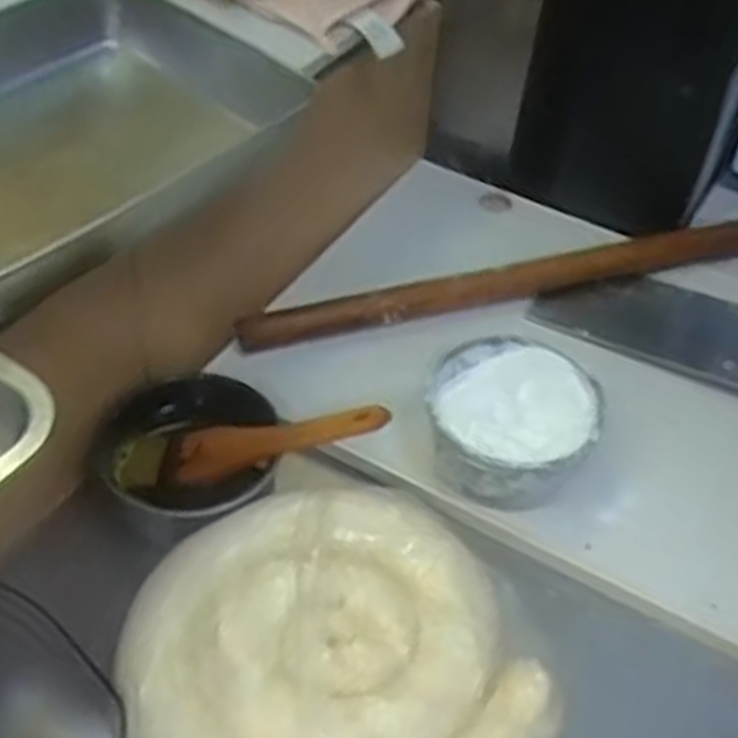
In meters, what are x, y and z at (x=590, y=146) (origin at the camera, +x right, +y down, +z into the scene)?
(0.247, -0.248, 1.196)

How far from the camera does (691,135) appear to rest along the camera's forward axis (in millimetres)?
1138

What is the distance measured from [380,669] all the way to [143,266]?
343 millimetres

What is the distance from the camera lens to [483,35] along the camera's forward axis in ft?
3.54

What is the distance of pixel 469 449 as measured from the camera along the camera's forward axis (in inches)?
30.88

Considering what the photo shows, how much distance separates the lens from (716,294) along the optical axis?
98.8cm

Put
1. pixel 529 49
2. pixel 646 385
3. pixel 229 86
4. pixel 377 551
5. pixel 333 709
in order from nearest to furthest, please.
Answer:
pixel 333 709 < pixel 377 551 < pixel 229 86 < pixel 646 385 < pixel 529 49

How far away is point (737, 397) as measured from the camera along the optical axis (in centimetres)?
90.5

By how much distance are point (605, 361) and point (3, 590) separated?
523mm

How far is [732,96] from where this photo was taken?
1057 mm

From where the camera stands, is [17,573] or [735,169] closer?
[17,573]

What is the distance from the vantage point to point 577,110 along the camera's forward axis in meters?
1.17

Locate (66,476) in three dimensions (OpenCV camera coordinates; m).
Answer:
(-0.226, 0.080, 0.790)

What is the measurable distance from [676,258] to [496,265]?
175 millimetres

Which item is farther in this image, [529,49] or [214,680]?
[529,49]

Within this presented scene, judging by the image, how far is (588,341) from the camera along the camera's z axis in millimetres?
940

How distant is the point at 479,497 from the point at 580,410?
104mm

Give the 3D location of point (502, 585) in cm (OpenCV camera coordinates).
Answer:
(9.1, 14.8, 72.8)

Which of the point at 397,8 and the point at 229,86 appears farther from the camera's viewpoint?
the point at 397,8

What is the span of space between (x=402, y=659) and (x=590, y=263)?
462 millimetres

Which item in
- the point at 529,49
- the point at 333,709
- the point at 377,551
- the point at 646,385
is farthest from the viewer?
the point at 529,49

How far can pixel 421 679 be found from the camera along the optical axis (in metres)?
0.66

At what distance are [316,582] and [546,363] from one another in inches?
10.62
